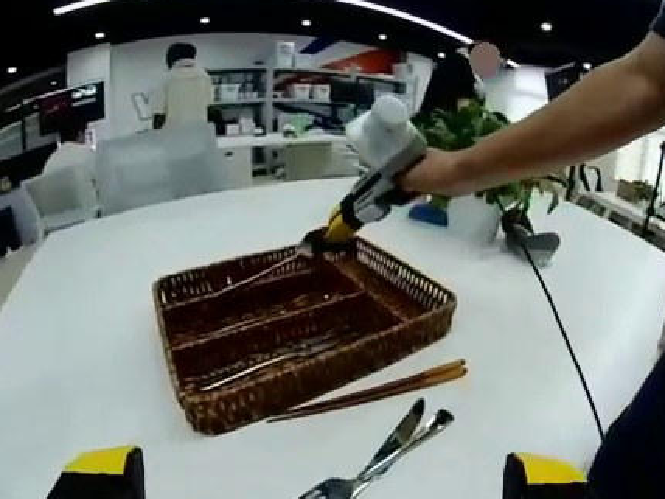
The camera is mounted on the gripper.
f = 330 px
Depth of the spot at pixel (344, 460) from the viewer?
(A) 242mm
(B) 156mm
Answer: A
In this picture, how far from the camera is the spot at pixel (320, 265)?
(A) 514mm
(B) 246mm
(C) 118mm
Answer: A
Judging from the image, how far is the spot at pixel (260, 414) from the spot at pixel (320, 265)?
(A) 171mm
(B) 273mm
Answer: B
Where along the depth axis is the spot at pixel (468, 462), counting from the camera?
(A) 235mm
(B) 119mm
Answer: A
